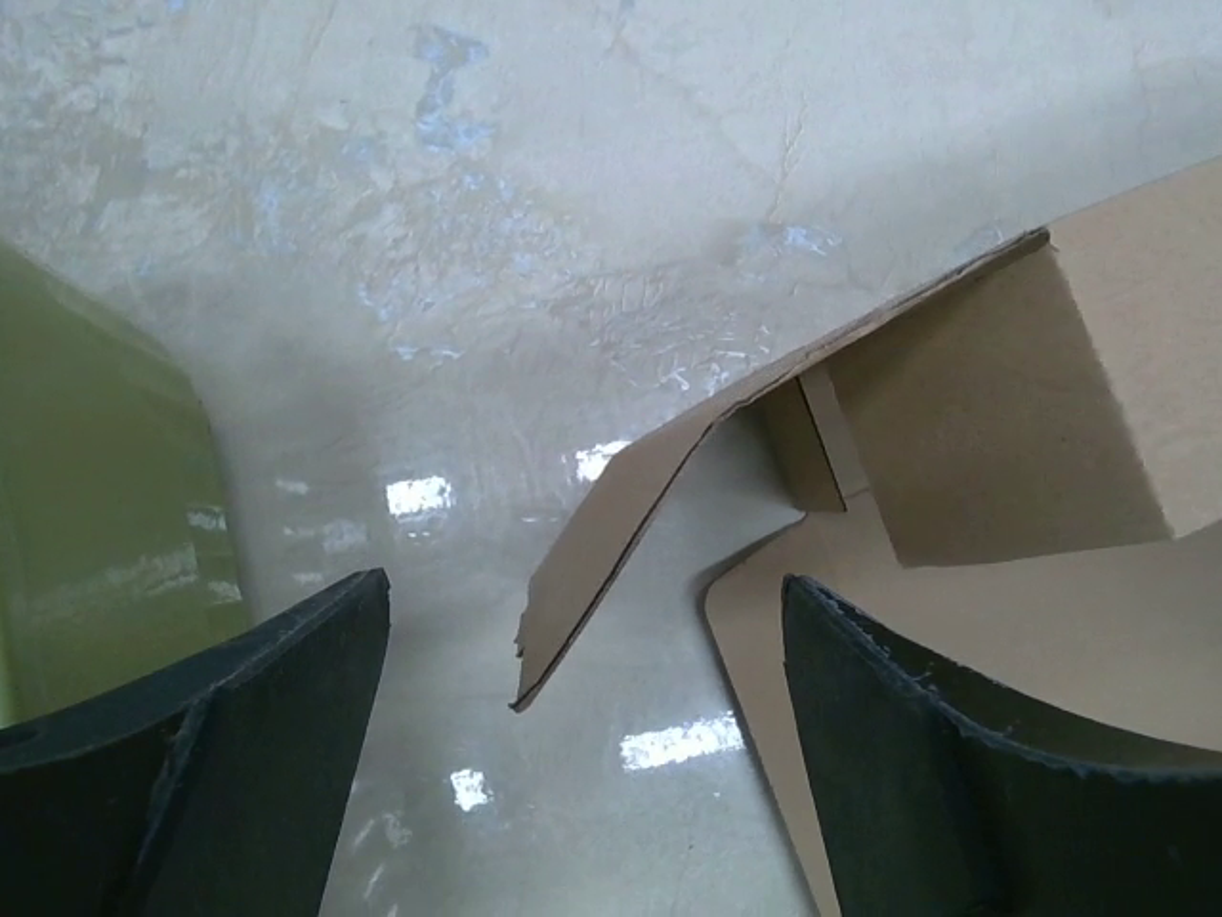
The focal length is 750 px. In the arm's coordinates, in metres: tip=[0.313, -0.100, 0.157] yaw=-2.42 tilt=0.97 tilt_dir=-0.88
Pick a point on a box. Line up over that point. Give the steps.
Box: pixel (999, 447)
Where the gripper would land: (576, 575)
Gap right in the image ≈ 0.081 m
Gap up in the image ≈ 0.029 m
Image right, in the arm's axes = (cos(yaw), sin(yaw)) = (cos(-2.42), sin(-2.42)) = (-0.751, -0.661)
Image up, in the arm's axes = (-sin(yaw), cos(yaw)) = (0.661, -0.751)
Move = gap right * image right + gap up * image up = 0.081 * (-0.751, -0.661) + 0.029 * (0.661, -0.751) = (-0.042, -0.075) m
Goal = tip + move = (0.313, -0.100) + (-0.042, -0.075) = (0.271, -0.175) m
Distance to move = sqrt((-0.042)^2 + (-0.075)^2) = 0.086 m
Lined up before the move (within 0.02 m)? 0.086 >= 0.02, so no
